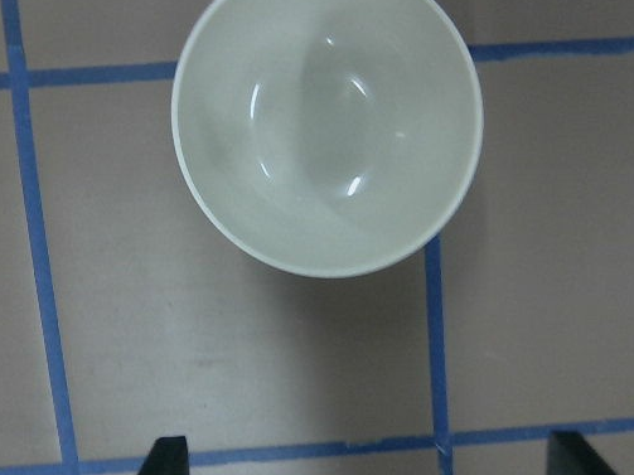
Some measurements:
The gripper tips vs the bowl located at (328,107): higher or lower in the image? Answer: The gripper tips are lower in the image.
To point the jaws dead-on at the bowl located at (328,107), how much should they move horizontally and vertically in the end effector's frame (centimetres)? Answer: Move 0.8 centimetres left and 11.3 centimetres up.
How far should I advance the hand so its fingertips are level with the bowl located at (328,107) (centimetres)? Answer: 20.6 centimetres from the fingertips.
